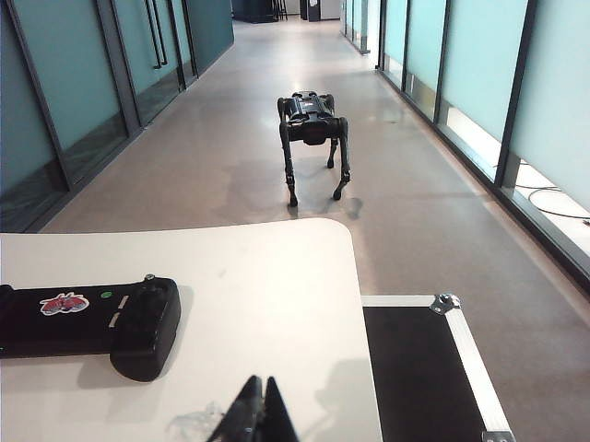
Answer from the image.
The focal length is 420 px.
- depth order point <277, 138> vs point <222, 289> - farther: Point <277, 138>.
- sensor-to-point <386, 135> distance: 2.96 meters.
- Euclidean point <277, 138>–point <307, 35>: 4.37 meters.
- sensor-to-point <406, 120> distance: 3.26 meters.
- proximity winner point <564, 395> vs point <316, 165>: Point <564, 395>.
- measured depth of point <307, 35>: 6.69 meters.
